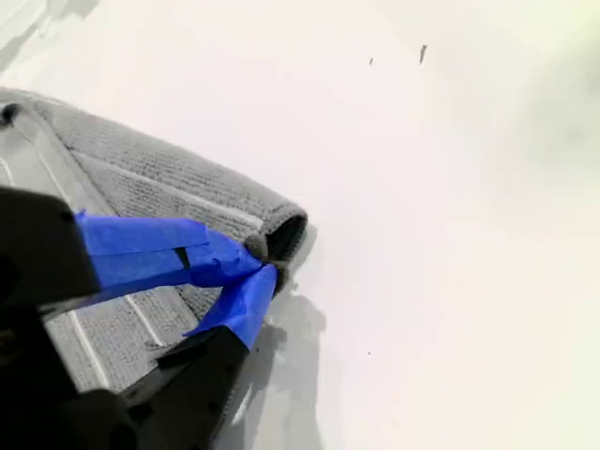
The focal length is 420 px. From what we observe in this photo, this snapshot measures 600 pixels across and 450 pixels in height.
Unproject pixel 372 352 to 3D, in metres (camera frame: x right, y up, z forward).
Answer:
(0.023, -0.043, 0.142)

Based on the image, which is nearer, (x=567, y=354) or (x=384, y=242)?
(x=567, y=354)

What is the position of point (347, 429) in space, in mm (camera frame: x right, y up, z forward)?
(14, -66, 137)

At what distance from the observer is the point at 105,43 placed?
322mm

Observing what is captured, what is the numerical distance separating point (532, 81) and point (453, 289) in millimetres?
80

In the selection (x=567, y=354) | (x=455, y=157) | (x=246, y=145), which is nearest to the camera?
(x=567, y=354)

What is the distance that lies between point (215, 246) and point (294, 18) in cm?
16.9

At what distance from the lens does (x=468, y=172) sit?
15.0cm

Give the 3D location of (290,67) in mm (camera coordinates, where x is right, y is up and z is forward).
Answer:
(-7, 80, 216)

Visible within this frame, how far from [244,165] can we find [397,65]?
0.082 meters

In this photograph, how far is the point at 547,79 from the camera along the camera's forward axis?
148mm

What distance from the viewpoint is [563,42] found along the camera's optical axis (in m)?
0.150

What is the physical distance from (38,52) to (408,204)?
374 mm

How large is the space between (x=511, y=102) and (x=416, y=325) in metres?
0.086

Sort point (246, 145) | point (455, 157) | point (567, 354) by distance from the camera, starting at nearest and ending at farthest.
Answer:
1. point (567, 354)
2. point (455, 157)
3. point (246, 145)

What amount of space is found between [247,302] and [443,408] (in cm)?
6.8

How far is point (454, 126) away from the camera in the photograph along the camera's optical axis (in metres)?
0.159

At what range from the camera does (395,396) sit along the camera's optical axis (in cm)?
13.4

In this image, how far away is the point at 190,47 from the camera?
266mm

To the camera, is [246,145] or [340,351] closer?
[340,351]

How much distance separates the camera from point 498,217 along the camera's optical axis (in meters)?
0.139

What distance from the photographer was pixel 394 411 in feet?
0.434
